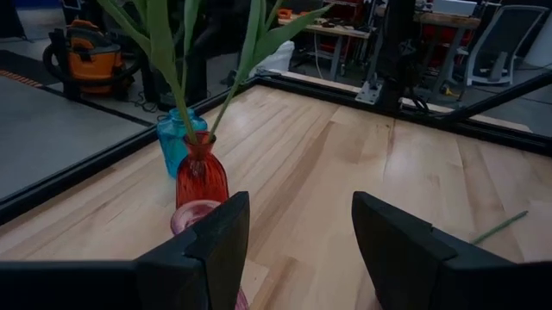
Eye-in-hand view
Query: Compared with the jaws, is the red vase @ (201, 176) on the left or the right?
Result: left
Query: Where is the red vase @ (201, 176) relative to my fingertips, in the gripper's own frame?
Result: 9.8 centimetres left; 7.4 centimetres down; 19.7 centimetres forward
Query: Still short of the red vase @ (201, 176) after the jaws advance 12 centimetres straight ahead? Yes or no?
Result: yes
